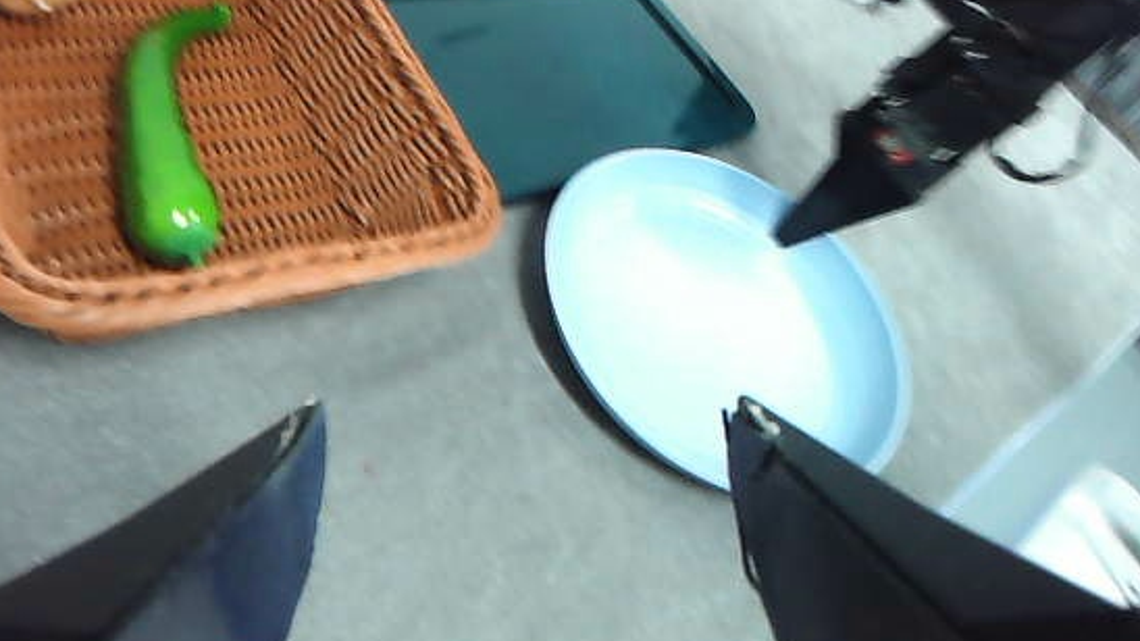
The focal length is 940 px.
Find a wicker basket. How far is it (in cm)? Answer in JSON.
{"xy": [223, 271], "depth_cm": 30.5}
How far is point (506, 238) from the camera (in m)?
0.467
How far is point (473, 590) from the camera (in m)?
0.346
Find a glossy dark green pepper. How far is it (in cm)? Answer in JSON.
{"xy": [167, 146], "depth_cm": 35.4}
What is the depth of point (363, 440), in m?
0.363
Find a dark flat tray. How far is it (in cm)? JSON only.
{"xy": [556, 71], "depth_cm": 56.9}
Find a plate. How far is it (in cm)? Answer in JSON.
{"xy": [700, 315], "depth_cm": 49.6}
